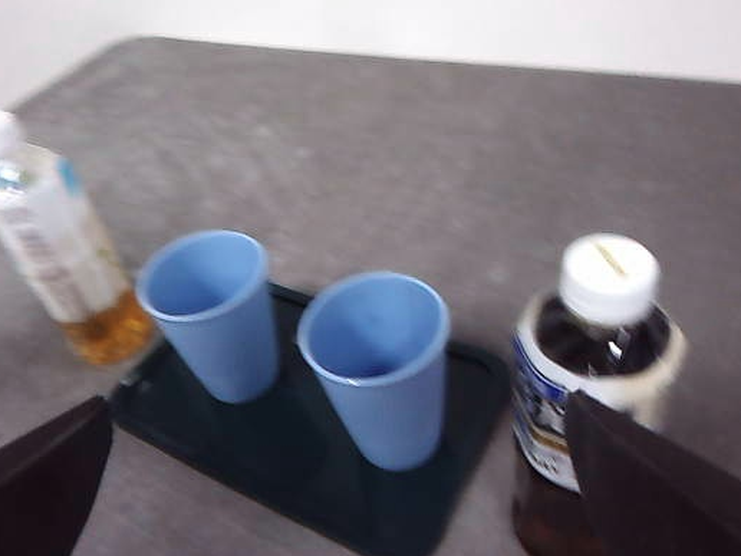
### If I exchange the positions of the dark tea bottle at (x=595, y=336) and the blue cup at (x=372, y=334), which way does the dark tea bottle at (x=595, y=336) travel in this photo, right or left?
left

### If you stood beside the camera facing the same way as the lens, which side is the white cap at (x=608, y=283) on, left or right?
right

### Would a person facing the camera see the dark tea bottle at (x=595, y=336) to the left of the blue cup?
yes

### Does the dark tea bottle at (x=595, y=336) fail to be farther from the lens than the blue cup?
yes

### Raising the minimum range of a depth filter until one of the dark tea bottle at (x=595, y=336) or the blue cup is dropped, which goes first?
the dark tea bottle

